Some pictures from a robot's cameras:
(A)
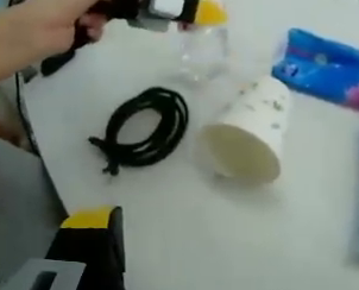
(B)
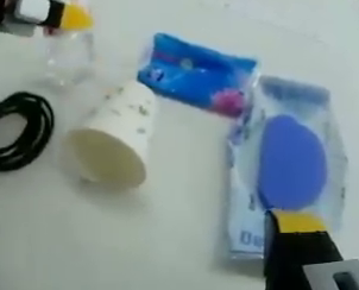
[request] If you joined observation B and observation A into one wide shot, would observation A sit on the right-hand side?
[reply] no
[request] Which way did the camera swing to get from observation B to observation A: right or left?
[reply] left
